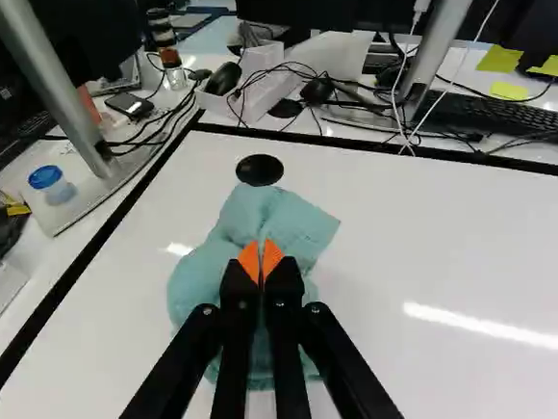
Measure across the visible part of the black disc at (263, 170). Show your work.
Real size ≈ 8.7 cm
Edge pixels: (235, 170), (283, 170)
Size in the image = 283 - 235 = 48 px
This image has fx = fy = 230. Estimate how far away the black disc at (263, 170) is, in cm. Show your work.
Depth = focal length · real size / size in the image = 230 · 8.7 / 48 = 41.7 cm
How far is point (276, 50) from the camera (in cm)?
54.5
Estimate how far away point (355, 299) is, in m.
0.272
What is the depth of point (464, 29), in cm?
39.4
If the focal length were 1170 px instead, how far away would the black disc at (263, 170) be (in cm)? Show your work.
Depth = focal length · real size / size in the image = 1170 · 8.7 / 48 = 212.1 cm
